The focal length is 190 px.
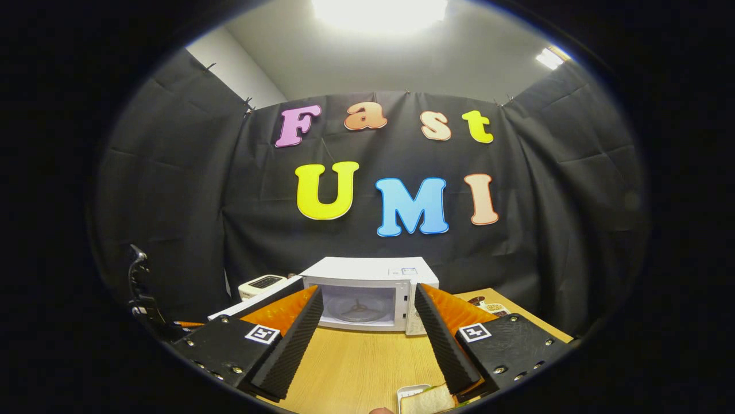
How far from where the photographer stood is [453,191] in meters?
0.852

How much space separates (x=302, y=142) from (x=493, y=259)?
49.35 inches

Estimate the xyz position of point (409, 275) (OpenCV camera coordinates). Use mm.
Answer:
(117, 216, 500)

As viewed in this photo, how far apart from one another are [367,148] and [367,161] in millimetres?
85

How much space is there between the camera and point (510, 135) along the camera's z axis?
826 mm

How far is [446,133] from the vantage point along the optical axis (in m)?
0.887

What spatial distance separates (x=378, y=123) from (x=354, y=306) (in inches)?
38.87

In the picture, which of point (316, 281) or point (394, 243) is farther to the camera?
point (394, 243)

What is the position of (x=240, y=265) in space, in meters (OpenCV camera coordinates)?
(-0.752, 0.366, 0.843)

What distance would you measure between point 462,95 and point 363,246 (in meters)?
1.315

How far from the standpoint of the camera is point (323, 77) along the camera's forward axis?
1.664 m

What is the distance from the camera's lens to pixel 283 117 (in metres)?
0.903

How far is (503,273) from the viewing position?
2.468 feet

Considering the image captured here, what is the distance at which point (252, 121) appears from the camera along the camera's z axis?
87.8 centimetres

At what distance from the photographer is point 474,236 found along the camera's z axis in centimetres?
81.6

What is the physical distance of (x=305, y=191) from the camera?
2.831 ft

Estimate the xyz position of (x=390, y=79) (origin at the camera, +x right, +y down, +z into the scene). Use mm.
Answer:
(255, -1821, 1697)

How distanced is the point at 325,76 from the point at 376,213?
212.8 centimetres

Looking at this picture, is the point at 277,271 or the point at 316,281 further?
the point at 277,271

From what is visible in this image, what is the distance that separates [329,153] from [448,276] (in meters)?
0.927
